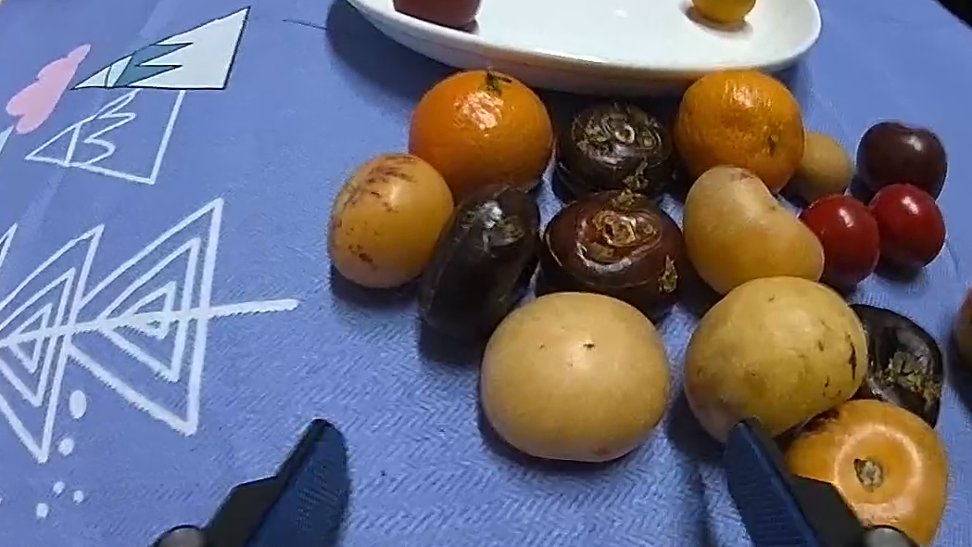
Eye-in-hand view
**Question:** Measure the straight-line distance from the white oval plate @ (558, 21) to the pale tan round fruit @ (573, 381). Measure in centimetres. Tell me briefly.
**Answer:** Just about 20.2 centimetres.

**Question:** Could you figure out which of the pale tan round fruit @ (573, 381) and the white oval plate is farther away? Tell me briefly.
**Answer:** I think the white oval plate.

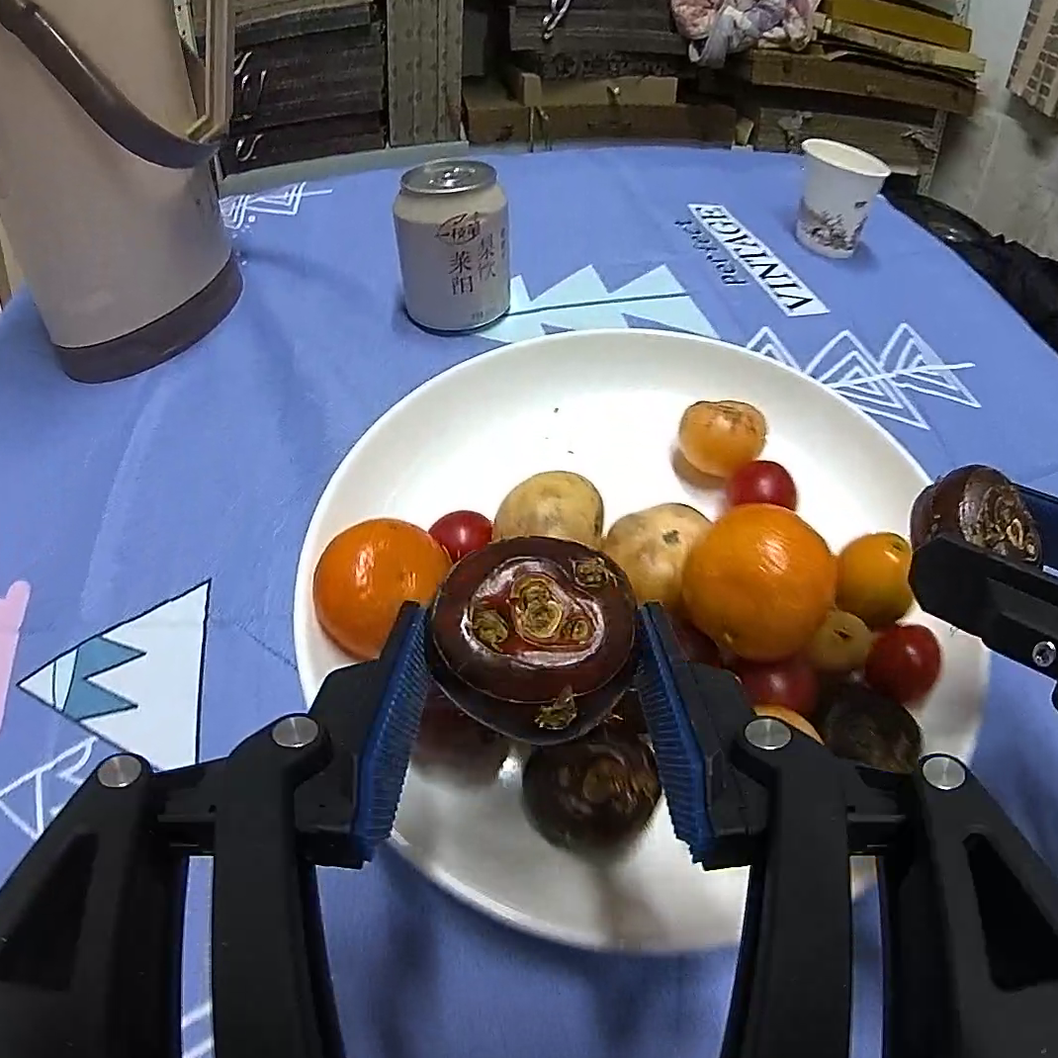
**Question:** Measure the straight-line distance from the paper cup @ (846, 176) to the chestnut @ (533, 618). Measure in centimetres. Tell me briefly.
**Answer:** Just about 43.3 centimetres.

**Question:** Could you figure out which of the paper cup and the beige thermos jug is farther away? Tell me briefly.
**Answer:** I think the paper cup.

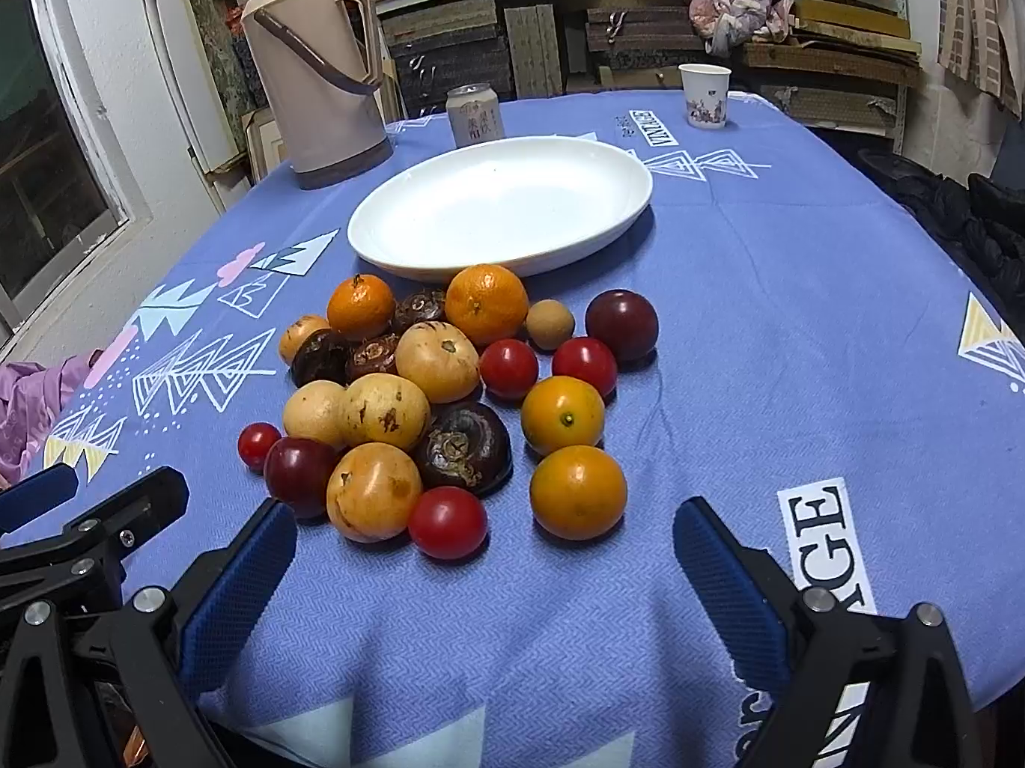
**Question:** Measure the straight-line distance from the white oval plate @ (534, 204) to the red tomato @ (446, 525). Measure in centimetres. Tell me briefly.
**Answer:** Just about 30.6 centimetres.

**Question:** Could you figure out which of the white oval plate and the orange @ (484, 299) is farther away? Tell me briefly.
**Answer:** I think the white oval plate.

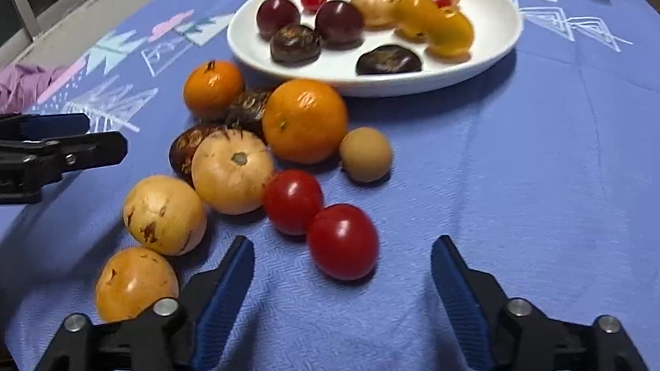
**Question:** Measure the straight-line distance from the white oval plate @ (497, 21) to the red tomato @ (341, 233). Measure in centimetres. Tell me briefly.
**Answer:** Just about 23.7 centimetres.

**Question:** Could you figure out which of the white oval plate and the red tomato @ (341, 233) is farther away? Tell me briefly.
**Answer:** I think the white oval plate.

